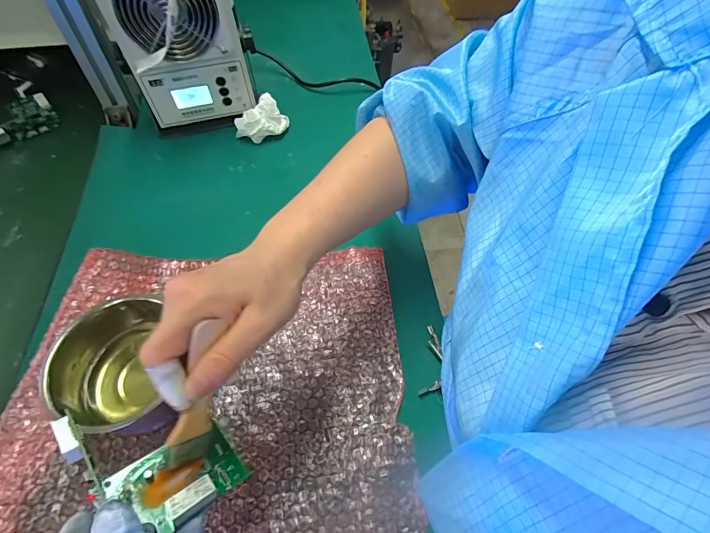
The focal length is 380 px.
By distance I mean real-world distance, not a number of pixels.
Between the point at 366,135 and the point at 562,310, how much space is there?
223mm

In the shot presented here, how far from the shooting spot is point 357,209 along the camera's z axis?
296 millimetres

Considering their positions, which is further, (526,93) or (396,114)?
(396,114)

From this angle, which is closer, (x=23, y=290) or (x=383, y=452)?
(x=383, y=452)

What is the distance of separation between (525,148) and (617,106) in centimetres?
7.0

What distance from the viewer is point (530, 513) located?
160 mm

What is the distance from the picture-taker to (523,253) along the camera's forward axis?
203 millimetres

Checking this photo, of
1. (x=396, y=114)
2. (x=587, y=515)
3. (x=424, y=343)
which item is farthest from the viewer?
(x=424, y=343)

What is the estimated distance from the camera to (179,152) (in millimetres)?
585

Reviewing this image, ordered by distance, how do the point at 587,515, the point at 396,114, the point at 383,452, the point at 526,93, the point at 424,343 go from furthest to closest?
the point at 424,343 > the point at 383,452 > the point at 396,114 > the point at 526,93 > the point at 587,515

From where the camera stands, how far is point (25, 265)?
0.52 meters

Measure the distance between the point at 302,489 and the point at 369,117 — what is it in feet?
1.11

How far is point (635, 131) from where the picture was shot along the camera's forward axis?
0.517 feet

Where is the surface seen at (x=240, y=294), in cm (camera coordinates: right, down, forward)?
(-6.7, 1.6, 22.2)

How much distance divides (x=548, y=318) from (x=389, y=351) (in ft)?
0.82

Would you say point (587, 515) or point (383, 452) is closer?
point (587, 515)

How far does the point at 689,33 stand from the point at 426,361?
32.4 centimetres

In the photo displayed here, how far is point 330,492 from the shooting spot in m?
0.34

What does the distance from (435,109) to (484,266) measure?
0.13 m

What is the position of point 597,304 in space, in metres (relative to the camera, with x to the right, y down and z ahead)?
(0.097, 0.015, 0.153)

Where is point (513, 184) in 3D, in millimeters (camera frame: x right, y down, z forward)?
(99, -51, 239)

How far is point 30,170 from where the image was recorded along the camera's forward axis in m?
0.58

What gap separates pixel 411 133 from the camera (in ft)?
1.00
